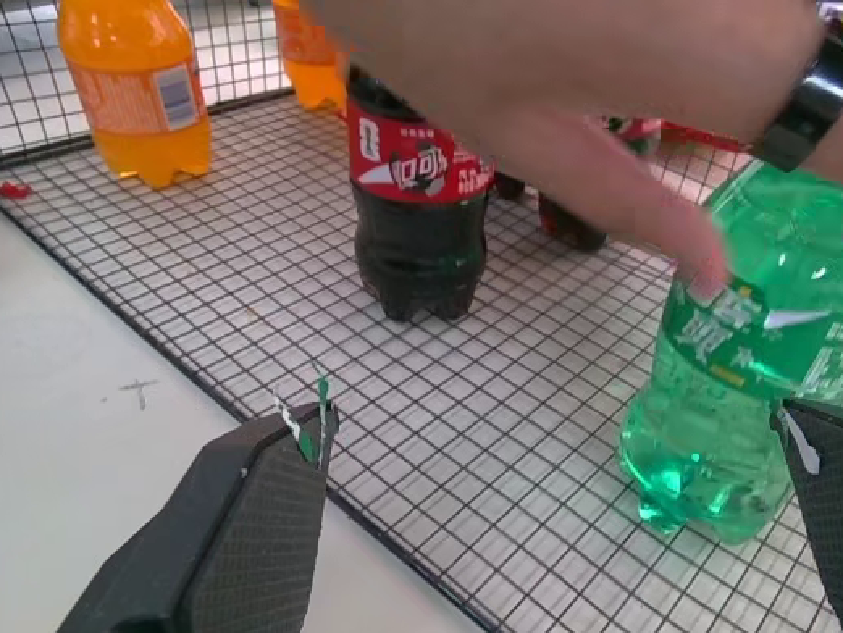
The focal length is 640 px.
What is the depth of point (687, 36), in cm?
10.0
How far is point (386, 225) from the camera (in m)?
0.263
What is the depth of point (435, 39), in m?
0.112
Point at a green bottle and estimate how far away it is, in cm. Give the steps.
Pixel: (764, 346)
Endpoints: (661, 320), (839, 397)
Apparent size = √((839 − 661)² + (397 − 320)²) = 194 px
Real size ≈ 5.4 cm
Distance from the camera = focal length × real size ÷ apparent size = 640 × 5.4 ÷ 194 = 17.8 cm
